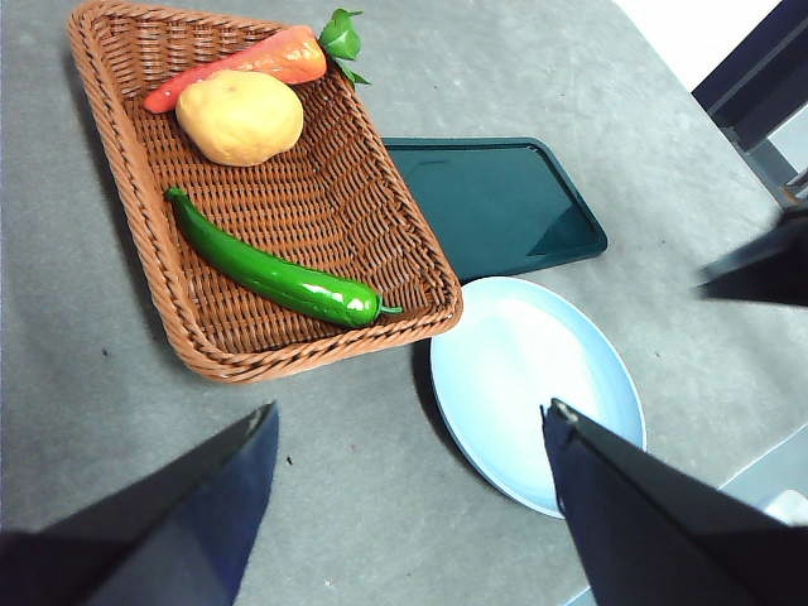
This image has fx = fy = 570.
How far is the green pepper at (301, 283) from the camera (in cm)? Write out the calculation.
Physical size ≈ 14.5 cm
Endpoints: (177, 219), (373, 321)
Apparent size = sqrt((373 - 177)^2 + (321 - 219)^2) = 221 px
Distance from the camera = focal length * physical size / apparent size = 570 * 14.5 / 221 = 37.4 cm
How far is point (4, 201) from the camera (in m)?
0.352
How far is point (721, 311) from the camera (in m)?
0.667
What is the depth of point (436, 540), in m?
0.364
